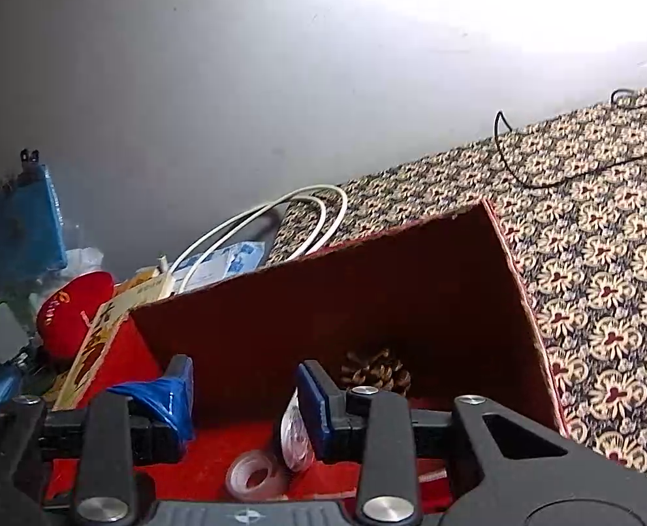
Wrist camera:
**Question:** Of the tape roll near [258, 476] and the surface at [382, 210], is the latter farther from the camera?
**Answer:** yes

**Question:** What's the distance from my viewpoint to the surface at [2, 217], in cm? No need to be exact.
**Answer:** approximately 76 cm

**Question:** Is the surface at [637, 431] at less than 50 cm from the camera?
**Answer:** yes

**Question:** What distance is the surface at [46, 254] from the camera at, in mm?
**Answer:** approximately 726 mm

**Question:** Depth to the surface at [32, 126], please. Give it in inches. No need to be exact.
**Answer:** approximately 28 in

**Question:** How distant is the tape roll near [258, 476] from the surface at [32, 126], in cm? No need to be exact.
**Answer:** approximately 70 cm

